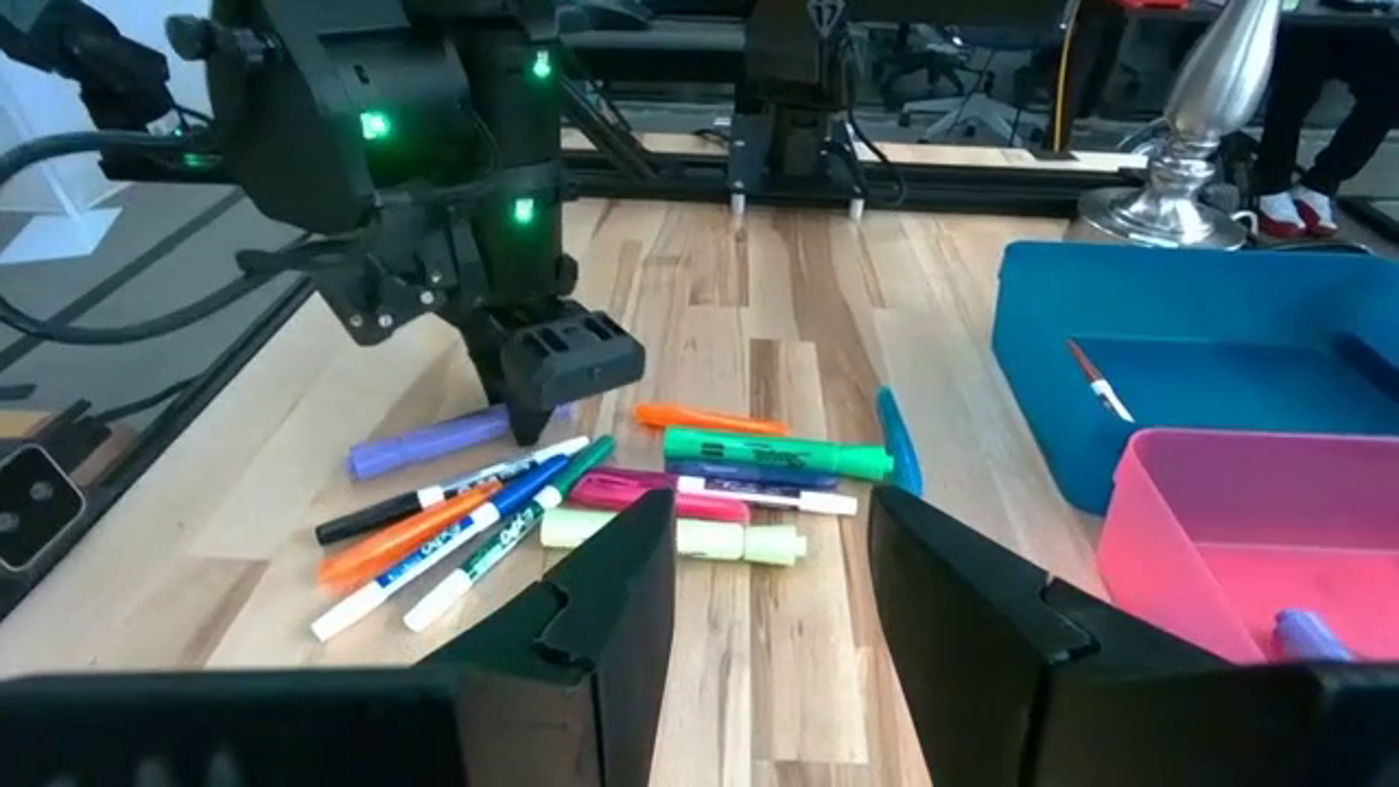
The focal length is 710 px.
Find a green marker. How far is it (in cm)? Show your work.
Position in the image: (691, 444)
Opposite edges: (664, 443), (893, 465)
Span in pixels = sqrt((893 - 664)**2 + (465 - 443)**2) = 230 px
True span ~ 12.1 cm
Distance = focal length * true span / span in pixels = 710 * 12.1 / 230 = 37.4 cm
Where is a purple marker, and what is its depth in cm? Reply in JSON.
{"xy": [385, 455], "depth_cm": 37.0}
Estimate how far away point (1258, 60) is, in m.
0.487
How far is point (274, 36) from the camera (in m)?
0.217
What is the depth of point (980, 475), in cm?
38.3
